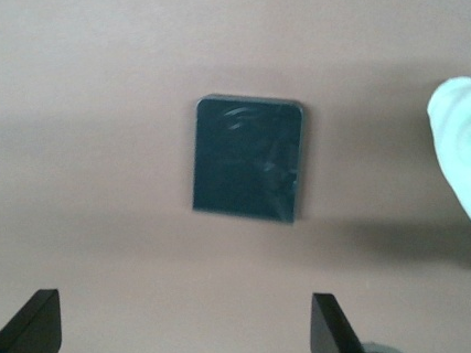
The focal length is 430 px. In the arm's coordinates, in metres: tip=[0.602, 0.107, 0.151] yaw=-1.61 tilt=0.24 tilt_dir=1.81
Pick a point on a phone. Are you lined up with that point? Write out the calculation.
Phone: pixel (248, 157)
Spot straight below the gripper: (247, 195)
Error right in the picture: about 0.001 m
Error up in the picture: about 0.028 m
Picture right, in the arm's axes = (cos(yaw), sin(yaw)) = (cos(-1.61), sin(-1.61)) = (-0.039, -0.999)
Picture up, in the arm's axes = (-sin(yaw), cos(yaw)) = (0.999, -0.039)
Move = error right * picture right + error up * picture up = 0.001 * (-0.039, -0.999) + 0.028 * (0.999, -0.039) = (0.028, -0.002) m
Target = tip + move = (0.602, 0.107) + (0.028, -0.002) = (0.630, 0.105) m
Length of the move = sqrt(0.028^2 + (-0.002)^2) = 0.028 m
Lined up (within 0.02 m)? 0.028 >= 0.02, so no
